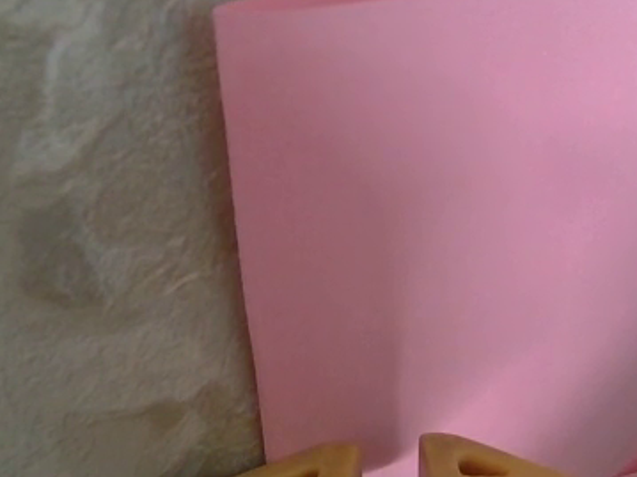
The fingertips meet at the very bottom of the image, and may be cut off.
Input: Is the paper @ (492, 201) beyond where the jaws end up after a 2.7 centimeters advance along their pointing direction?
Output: nope
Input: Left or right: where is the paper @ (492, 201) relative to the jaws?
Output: right
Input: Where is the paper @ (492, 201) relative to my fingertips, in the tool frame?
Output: right: 1.4 centimeters, up: 3.4 centimeters, forward: 1.2 centimeters
